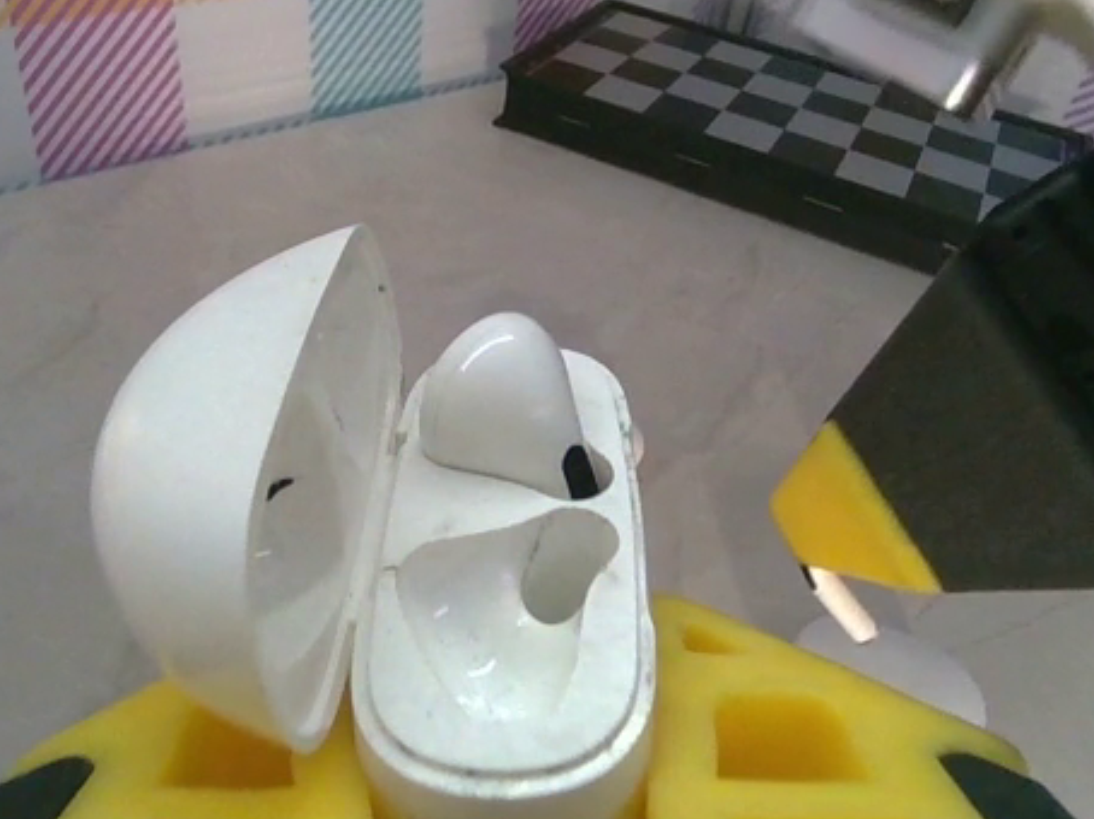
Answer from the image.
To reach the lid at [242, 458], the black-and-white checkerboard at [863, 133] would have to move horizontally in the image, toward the left.
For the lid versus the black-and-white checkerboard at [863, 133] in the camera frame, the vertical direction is down.
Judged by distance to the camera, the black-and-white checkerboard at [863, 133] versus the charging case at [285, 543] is farther.
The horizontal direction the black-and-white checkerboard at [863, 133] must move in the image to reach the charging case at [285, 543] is left.
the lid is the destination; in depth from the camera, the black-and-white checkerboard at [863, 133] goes closer
